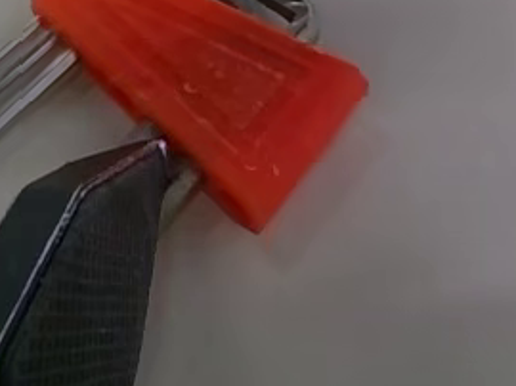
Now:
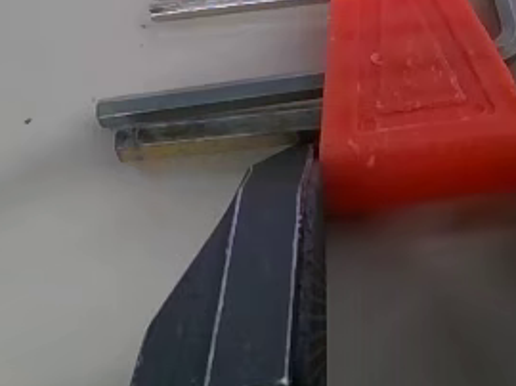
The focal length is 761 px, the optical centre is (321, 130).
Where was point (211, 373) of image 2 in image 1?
on the gripper
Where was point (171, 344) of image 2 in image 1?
on the gripper
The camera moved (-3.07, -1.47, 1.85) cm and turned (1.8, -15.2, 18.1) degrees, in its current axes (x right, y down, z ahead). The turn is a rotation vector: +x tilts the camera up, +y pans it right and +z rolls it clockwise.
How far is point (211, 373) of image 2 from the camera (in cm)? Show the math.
Same point in image 1: it moves with the camera, so can't triangulate
Depth by eye ≈ 6.0 cm
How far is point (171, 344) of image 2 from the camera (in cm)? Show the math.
Same point in image 1: it moves with the camera, so can't triangulate
Depth by eye ≈ 6.4 cm
